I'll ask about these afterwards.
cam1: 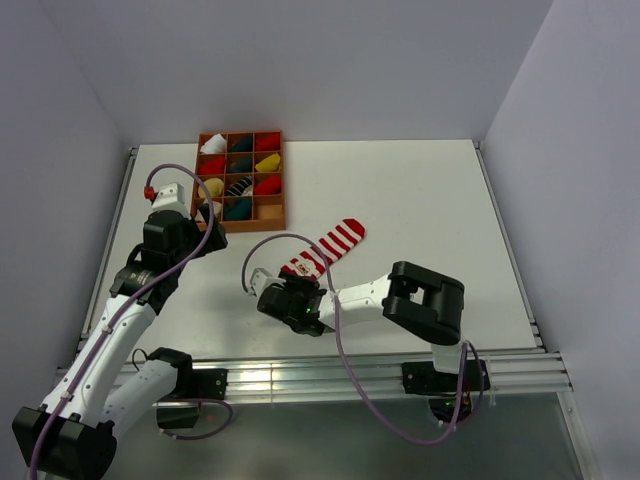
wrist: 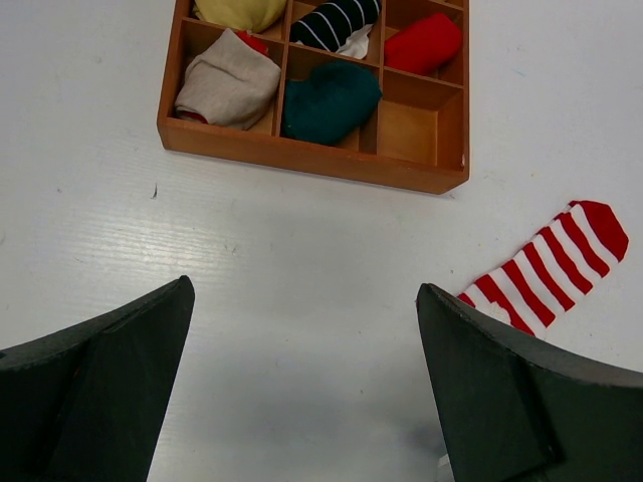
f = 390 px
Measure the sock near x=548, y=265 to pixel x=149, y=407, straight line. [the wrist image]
About 0.415 metres
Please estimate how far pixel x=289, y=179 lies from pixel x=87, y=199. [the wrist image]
About 0.164 metres
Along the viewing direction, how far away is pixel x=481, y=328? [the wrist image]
About 0.099 metres
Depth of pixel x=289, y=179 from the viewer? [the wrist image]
About 0.352 metres
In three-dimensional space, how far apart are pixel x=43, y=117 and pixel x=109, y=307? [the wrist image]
About 0.160 metres
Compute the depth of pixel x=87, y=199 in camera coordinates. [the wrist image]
About 0.307 metres
